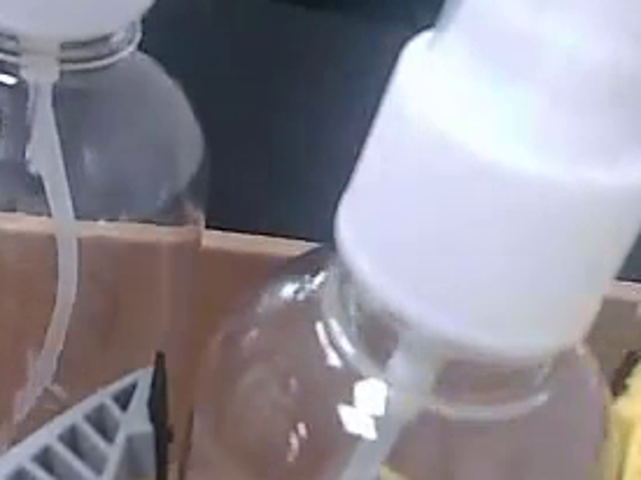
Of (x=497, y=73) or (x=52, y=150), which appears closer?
(x=497, y=73)

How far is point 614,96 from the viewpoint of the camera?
2.74 inches

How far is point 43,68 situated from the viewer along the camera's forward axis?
112mm

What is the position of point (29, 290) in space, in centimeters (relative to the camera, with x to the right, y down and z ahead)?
(-3.4, 0.6, 12.2)

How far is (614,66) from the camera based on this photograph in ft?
0.22

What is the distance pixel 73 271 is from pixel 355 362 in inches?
1.72

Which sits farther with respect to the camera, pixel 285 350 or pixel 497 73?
pixel 285 350

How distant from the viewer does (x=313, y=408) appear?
95 millimetres

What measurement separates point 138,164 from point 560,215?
61 millimetres

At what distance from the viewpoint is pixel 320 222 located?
0.29m

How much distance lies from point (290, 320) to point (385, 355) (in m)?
0.01

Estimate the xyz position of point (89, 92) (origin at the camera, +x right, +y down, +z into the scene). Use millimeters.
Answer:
(-25, -16, 115)

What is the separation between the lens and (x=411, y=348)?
88 millimetres

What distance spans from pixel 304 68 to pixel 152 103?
23.5cm

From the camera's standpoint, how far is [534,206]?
0.239 feet

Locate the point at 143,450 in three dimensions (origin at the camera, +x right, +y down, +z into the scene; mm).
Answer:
(-18, 21, 107)

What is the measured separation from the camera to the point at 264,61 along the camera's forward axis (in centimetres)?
35.2

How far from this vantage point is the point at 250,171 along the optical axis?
305mm

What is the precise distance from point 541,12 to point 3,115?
67 mm

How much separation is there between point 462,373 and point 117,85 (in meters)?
0.05

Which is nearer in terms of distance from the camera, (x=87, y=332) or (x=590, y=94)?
(x=590, y=94)
